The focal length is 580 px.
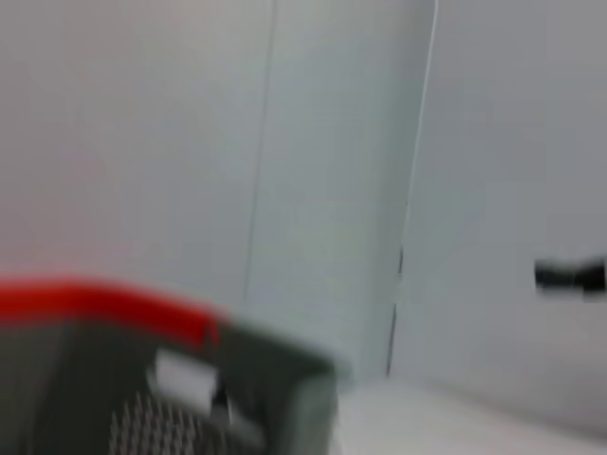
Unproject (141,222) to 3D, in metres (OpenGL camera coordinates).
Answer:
(-0.134, 0.008, -0.498)

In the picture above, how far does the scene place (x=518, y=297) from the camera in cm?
87.0

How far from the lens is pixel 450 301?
92.2 centimetres

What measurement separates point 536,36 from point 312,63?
0.398 meters

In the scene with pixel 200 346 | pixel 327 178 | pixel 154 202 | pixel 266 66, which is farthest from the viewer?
pixel 327 178

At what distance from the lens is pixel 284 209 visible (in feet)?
2.202

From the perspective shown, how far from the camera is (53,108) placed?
0.420 meters

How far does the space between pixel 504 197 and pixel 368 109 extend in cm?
25.8

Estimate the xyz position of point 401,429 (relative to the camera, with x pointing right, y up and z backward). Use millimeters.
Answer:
(125, -239, -698)

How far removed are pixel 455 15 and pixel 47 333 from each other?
79.1 cm

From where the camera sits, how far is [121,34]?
1.498ft

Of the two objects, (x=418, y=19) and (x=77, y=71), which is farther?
(x=418, y=19)

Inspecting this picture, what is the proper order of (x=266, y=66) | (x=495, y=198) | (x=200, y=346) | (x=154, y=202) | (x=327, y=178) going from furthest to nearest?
(x=495, y=198) > (x=327, y=178) > (x=266, y=66) > (x=154, y=202) > (x=200, y=346)

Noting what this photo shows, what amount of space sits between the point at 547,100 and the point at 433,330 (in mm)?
391

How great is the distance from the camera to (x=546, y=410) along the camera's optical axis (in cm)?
82.2

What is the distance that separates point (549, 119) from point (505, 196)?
0.127m

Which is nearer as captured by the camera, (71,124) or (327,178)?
(71,124)

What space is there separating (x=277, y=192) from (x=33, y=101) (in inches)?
11.82

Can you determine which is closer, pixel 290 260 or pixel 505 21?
pixel 290 260

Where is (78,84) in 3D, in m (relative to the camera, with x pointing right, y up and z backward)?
(-0.163, 0.109, -0.432)

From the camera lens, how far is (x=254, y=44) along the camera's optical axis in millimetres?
588

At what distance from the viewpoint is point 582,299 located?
0.828 meters

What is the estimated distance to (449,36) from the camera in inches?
36.85
